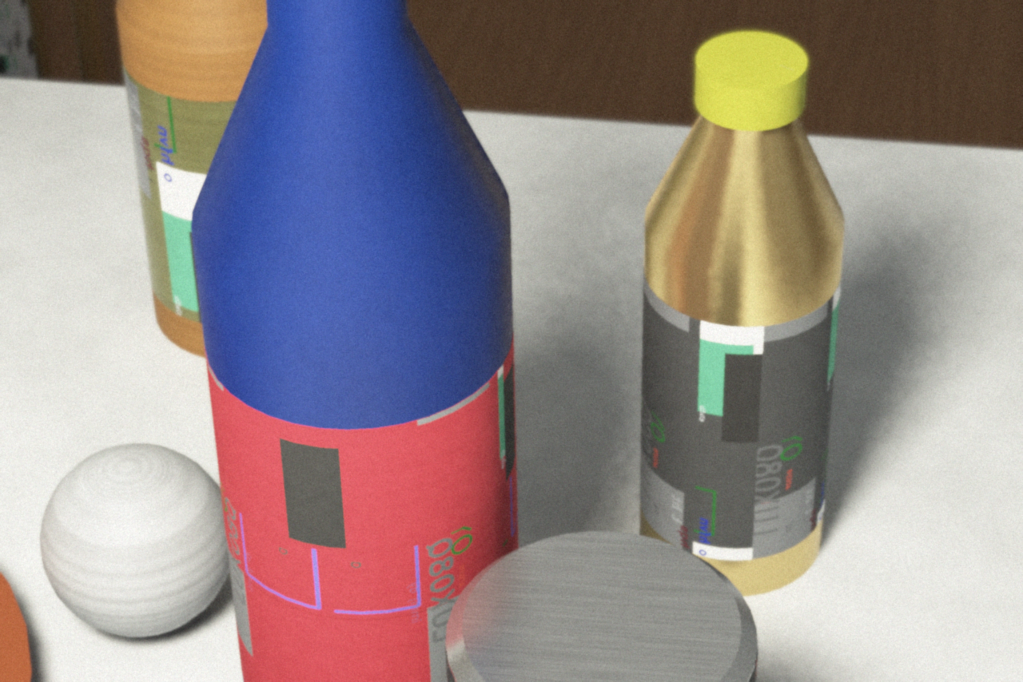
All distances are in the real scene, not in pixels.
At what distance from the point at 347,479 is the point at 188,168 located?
0.780ft

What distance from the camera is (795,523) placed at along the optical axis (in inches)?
30.06

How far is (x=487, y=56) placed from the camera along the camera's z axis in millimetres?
2428

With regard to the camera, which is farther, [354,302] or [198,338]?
[198,338]

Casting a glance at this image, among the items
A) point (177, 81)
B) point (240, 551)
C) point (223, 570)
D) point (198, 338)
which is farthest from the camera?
point (198, 338)

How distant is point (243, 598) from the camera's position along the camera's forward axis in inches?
26.06

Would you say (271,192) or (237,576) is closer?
(271,192)

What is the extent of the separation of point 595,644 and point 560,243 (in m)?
0.336

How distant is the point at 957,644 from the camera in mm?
756

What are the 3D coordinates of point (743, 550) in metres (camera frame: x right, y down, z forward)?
(0.069, 0.062, 0.762)

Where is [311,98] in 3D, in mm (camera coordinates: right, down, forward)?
(-44, -54, 571)

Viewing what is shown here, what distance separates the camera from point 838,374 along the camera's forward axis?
33.81 inches

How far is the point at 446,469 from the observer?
620 millimetres

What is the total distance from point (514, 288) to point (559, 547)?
280 mm

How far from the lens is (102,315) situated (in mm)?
892

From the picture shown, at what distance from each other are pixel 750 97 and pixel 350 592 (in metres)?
0.170

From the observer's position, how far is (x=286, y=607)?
64.6 centimetres

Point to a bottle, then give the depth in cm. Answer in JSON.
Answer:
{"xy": [741, 323], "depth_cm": 71.1}
